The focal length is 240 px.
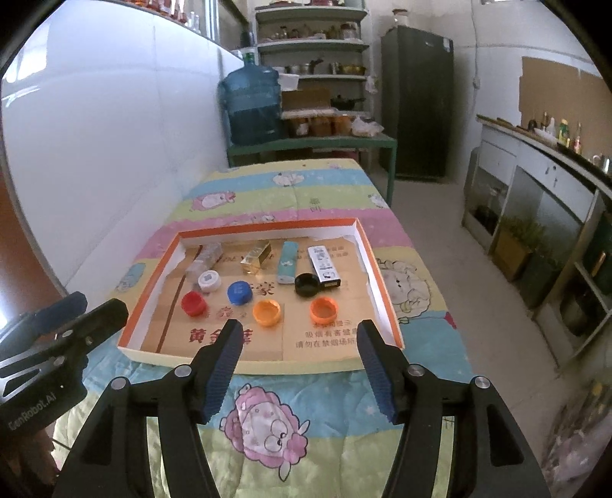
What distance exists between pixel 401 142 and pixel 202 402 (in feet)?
7.18

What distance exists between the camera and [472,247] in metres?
1.14

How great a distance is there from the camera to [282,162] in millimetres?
734

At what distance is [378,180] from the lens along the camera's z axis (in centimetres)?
188.5

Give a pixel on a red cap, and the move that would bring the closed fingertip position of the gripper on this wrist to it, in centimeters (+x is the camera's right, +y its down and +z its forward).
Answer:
(192, 303), offset (-13.2, 1.3, 13.1)

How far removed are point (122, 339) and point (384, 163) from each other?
2.39 metres

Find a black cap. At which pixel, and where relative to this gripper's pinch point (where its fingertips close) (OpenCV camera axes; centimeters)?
(306, 284), offset (0.5, -0.9, 15.2)

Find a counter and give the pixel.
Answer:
[536, 179]

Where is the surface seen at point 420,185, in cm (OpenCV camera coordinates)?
(105.4, -67.3, 182.3)

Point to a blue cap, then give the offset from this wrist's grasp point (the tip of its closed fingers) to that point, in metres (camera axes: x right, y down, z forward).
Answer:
(239, 293), offset (-0.073, 0.000, 0.139)

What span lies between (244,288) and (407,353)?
0.20 m

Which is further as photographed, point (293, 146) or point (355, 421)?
point (293, 146)

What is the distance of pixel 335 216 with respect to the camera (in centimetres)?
42.8

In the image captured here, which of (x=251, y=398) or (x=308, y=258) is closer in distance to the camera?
(x=251, y=398)

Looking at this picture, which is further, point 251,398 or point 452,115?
point 452,115

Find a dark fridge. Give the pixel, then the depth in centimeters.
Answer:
(419,103), 149.0 centimeters

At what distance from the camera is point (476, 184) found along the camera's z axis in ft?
3.67

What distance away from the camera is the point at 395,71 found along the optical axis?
1355 mm

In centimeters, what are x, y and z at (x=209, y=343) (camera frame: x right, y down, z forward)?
(-10.1, 8.9, 23.4)

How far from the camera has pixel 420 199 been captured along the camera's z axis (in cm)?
162.4

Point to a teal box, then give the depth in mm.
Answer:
(287, 261), 311 mm

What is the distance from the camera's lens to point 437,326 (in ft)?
0.77

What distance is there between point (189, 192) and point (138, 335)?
51.4 cm
